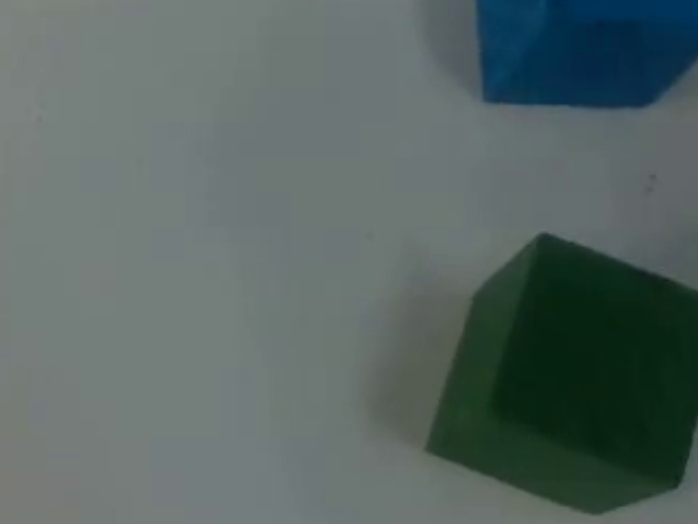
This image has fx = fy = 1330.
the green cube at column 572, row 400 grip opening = 6.3 centimetres
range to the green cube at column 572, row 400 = 31.4 centimetres
